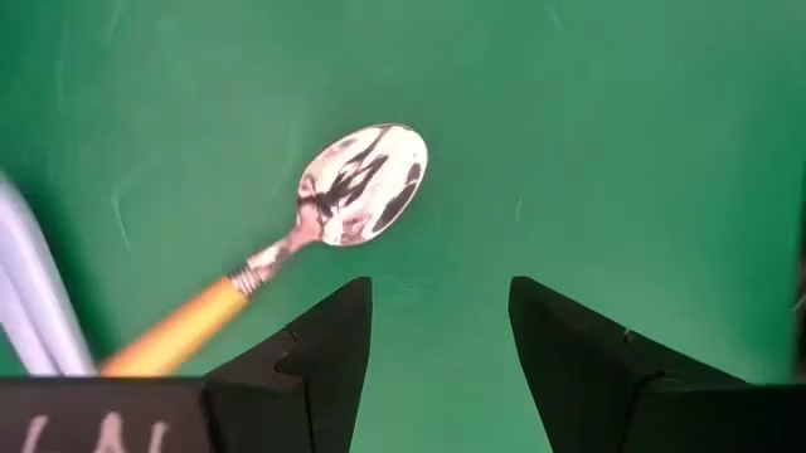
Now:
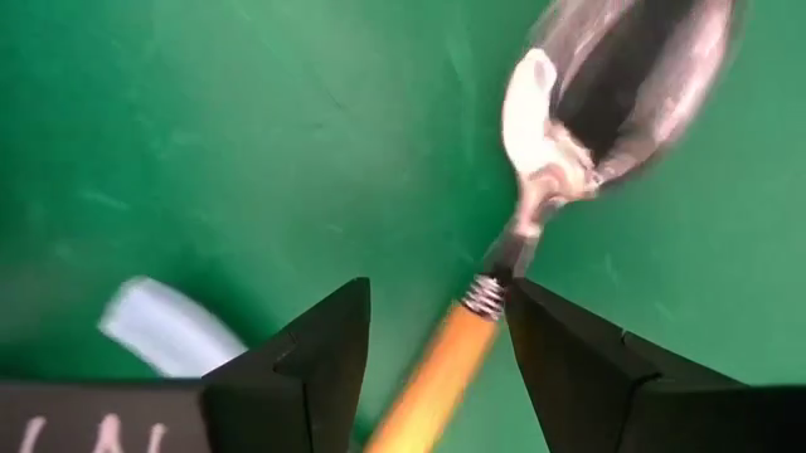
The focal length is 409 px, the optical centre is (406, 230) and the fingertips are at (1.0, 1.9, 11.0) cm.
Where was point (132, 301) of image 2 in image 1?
out of view
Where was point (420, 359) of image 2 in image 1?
[179, 307]
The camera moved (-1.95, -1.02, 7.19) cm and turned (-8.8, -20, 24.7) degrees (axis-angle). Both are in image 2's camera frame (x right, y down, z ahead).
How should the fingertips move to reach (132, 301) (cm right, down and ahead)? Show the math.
Same point in image 1: out of view, so can't triangulate
Depth: about 11.3 cm
Right of the camera = (x - centre x) * depth / focal length = (132 - 406) * 11.3 / 409 = -7.6 cm
Down from the camera = (y - centre y) * depth / focal length = (301 - 230) * 11.3 / 409 = 2.0 cm
From the fingertips = (right, down, depth) - fingertips = (-7.6, 2.0, 11.3) - (1.0, 1.9, 11.0) = (-8.6, 0.1, 0.3) cm
Is that point where the fingertips would close? no
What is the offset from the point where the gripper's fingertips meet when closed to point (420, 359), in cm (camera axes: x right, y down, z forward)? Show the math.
Same point in image 1: (179, 307)
Lens distortion: small
Without the rotation = (179, 307) rotated by (8.8, 20, -24.7) degrees = (373, 288)
Disparity in y = 288 - 359 = -71 px
Pixels from centre = 288 - 230 = 58 px
Depth = (focal length * move down - pixels from centre * move ahead) / disparity = (409 * (-1.02) - 58 * 7.19) / (-71) = (-417.18 - 417.02) / (-71) = -834.2 / (-71) = 11.7 cm
Right of the camera = (x - centre x) * depth / focal length = (420 - 406) * 11.7 / 409 = 0.4 cm
Down from the camera = (y - centre y) * depth / focal length = (359 - 230) * 11.7 / 409 = 3.7 cm
From the fingertips = (right, down, depth) - fingertips = (0.4, 3.7, 11.7) - (1.0, 1.9, 11.0) = (-0.6, 1.8, 0.7) cm
Is that point where the fingertips would close? no
